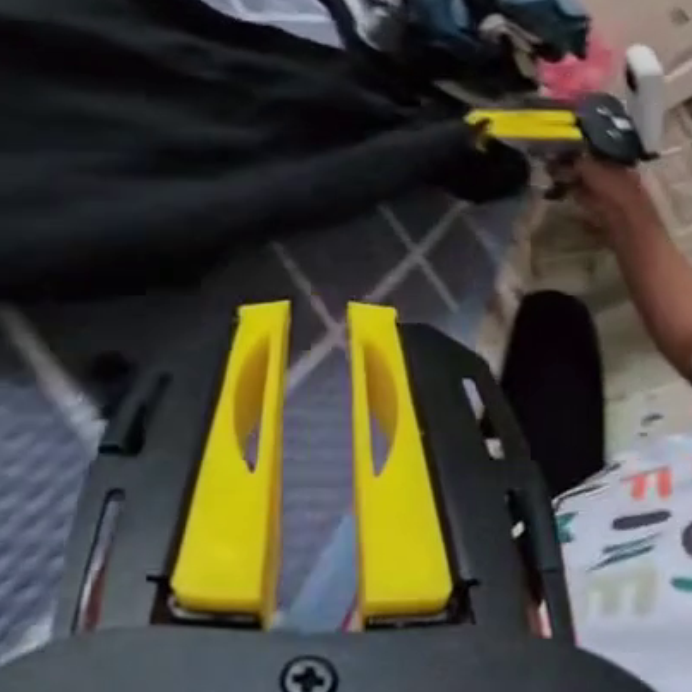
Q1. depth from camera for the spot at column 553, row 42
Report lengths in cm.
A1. I'd estimate 58.4 centimetres.

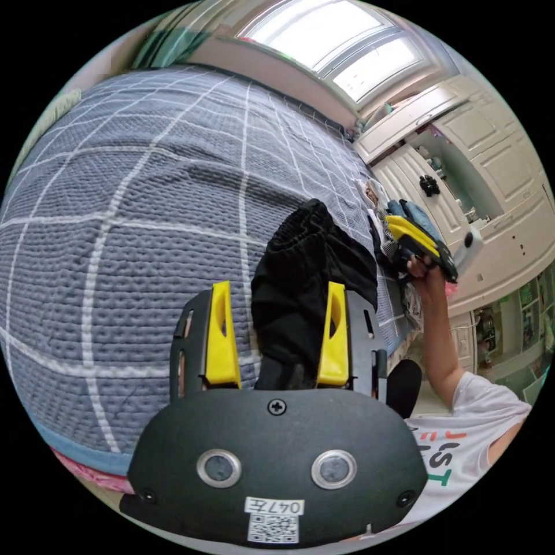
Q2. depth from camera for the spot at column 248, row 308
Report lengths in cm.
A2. I'd estimate 20.9 centimetres.

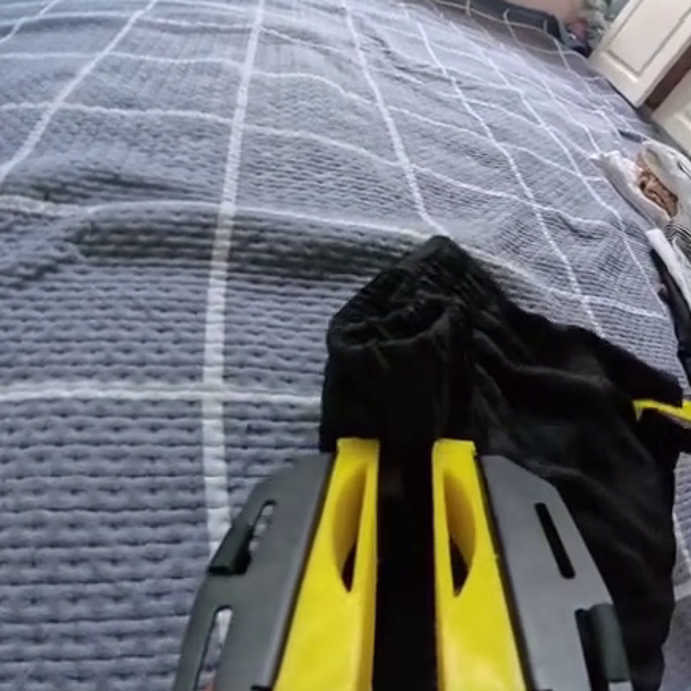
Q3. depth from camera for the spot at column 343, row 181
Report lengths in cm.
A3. I'd estimate 44.9 centimetres.

